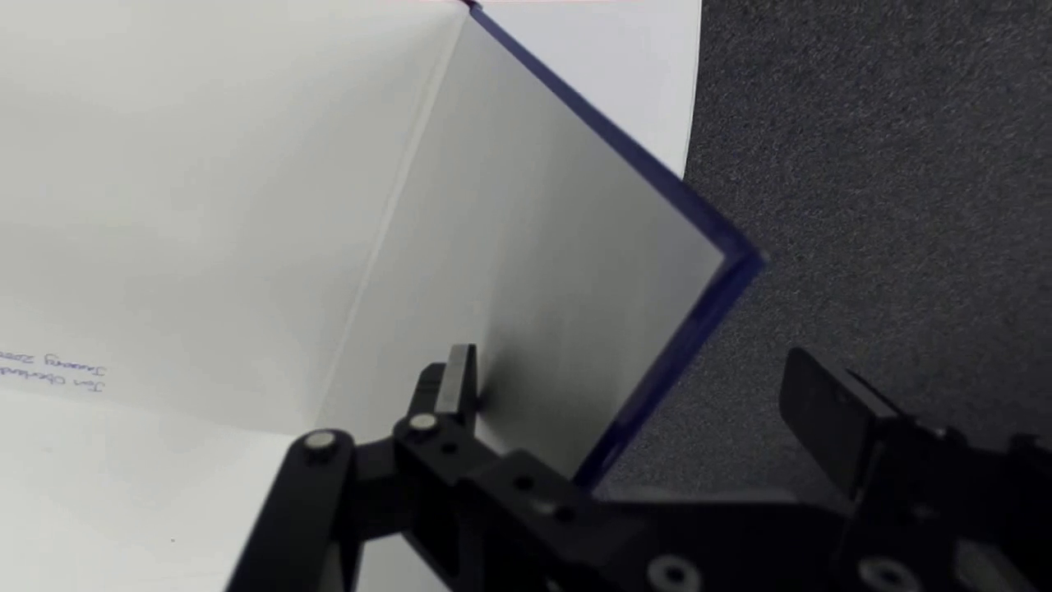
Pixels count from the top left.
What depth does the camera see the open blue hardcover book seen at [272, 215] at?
25.5 cm
